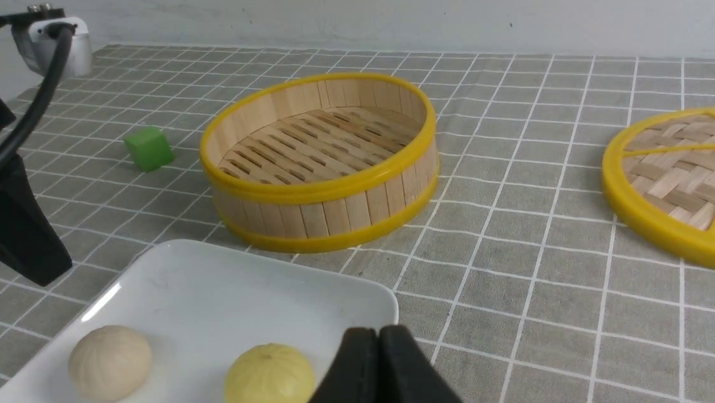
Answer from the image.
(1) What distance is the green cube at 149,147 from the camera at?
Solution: 632 mm
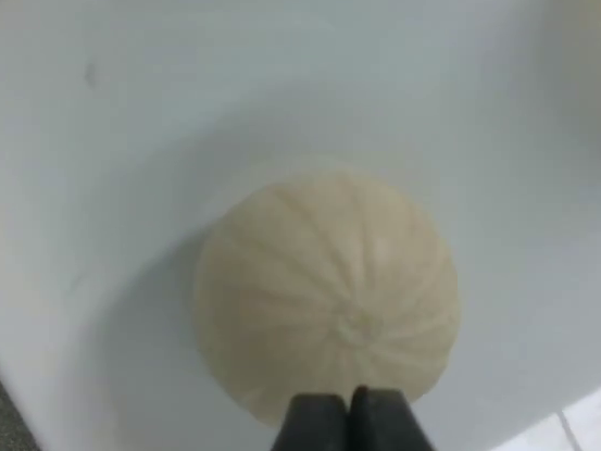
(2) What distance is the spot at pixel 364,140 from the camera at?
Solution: 209 mm
